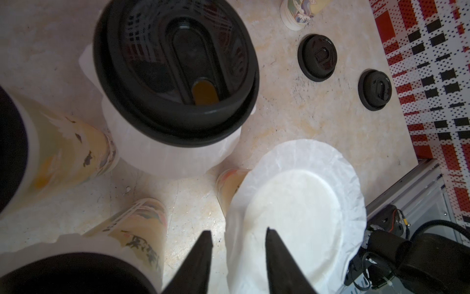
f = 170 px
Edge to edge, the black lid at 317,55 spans 8.5 centimetres.
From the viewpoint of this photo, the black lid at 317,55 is 32.7 centimetres away.
